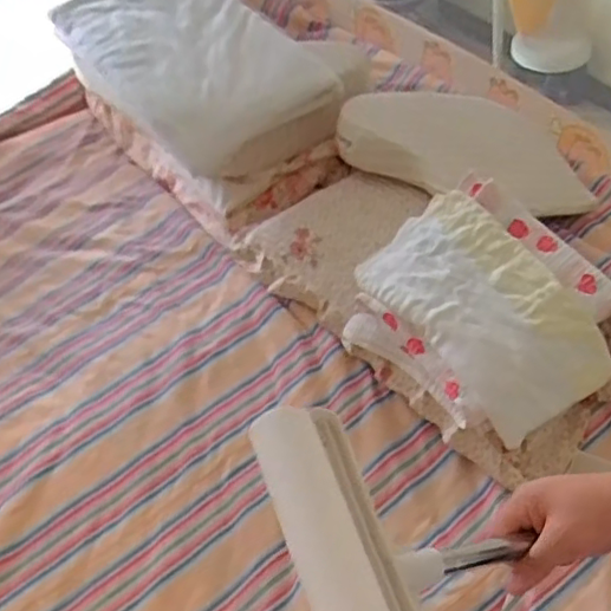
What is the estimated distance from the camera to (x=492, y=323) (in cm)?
98.8

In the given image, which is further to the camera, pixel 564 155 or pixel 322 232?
pixel 564 155

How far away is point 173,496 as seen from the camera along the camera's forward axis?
3.524 ft

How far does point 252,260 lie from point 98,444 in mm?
453

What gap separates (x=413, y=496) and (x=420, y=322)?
26.5cm

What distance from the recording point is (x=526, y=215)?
1.183 meters

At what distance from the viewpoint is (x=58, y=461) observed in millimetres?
1144

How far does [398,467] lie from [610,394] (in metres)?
0.367

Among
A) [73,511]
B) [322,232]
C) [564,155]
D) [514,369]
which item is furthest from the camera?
[564,155]

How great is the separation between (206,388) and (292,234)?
30.6 cm

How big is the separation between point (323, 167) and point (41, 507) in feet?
2.743

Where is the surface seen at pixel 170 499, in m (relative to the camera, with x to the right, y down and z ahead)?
(-0.203, 0.304, 1.073)

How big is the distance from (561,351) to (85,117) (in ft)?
4.176

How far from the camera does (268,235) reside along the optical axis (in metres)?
1.365

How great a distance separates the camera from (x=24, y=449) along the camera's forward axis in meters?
1.192

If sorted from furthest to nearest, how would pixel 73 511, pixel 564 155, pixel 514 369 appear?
pixel 564 155, pixel 73 511, pixel 514 369

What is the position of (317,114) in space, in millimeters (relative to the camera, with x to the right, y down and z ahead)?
(38, -342, 1401)

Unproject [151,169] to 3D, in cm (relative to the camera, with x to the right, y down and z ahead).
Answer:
(-30.4, -26.5, 162.6)

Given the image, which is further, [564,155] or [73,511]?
[564,155]

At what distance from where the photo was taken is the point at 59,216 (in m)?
1.589

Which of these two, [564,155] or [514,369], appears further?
[564,155]

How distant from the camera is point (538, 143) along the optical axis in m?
1.405

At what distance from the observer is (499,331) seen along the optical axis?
98.0 cm
